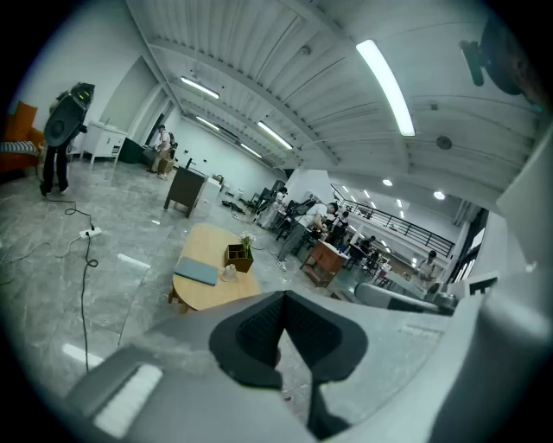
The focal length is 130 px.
the container at (229,273) further from lens than pixel (200,183)
Reply YES or NO. -> NO.
Camera-to-pixel (221,121) range? Use meters. -> 3.88
does pixel (359,146) sit further than 1m away from the lens
Reply YES or NO. -> YES.
Under 2m from the camera, pixel (203,237)? Reply YES or NO. -> YES.
What depth would a depth sensor at the camera report for pixel (189,286)? Use meters. -> 0.49
Give me the depth of pixel (320,211). Use meters. -> 2.12
